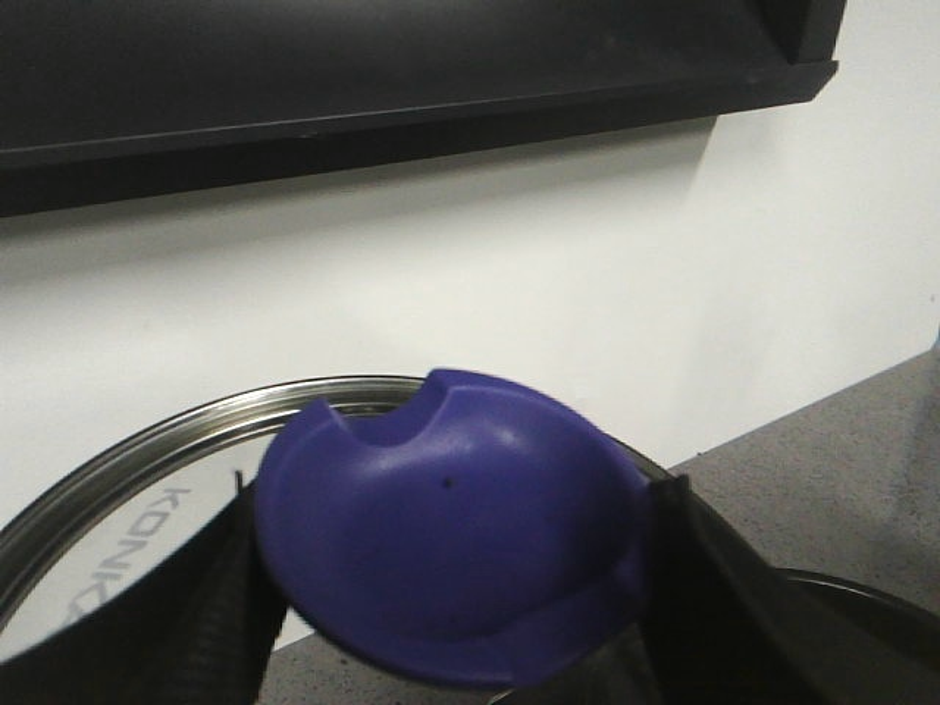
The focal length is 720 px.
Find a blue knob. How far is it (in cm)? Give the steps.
Location: (456, 535)
Edge pixels: (258, 517), (646, 538)
Size in the image = sqrt((646 - 258)**2 + (538 - 517)**2) = 389 px
Real size ~ 5.6 cm
Depth = focal length * real size / size in the image = 720 * 5.6 / 389 = 10.4 cm
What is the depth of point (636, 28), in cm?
36.3
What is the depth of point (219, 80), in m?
0.261
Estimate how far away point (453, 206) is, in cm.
40.2
